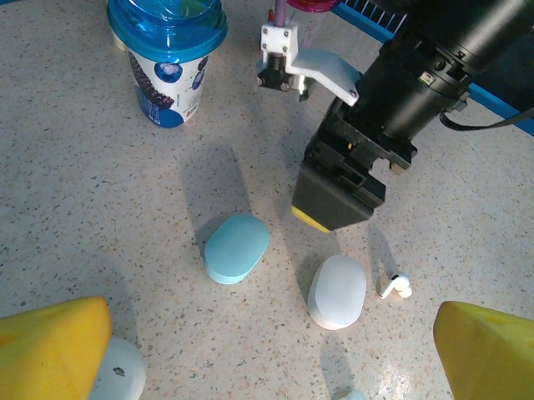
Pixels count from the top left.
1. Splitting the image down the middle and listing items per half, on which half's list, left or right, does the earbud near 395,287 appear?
right
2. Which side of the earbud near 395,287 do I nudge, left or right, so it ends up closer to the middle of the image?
right
